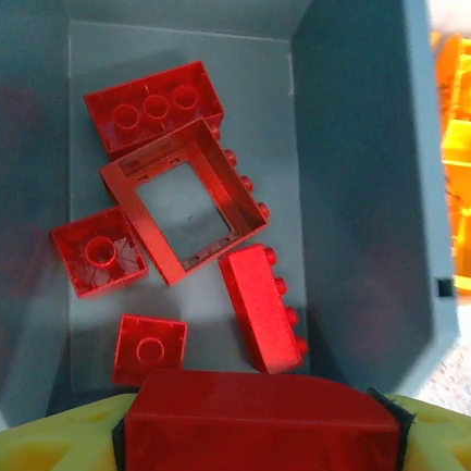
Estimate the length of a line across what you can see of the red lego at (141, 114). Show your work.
Physical size ≈ 6.3 cm
Edges: (97, 128), (215, 92)
Apparent size = √((215 − 97)² + (128 − 92)²) = 123 px
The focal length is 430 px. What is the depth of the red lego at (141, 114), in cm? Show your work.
Depth = focal length × physical size / apparent size = 430 × 6.3 / 123 = 22.0 cm
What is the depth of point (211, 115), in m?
0.227
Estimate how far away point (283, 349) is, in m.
0.206
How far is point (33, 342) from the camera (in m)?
0.154
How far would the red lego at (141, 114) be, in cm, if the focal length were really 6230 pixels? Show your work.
Depth = focal length × physical size / apparent size = 6230 × 6.3 / 123 = 319.1 cm
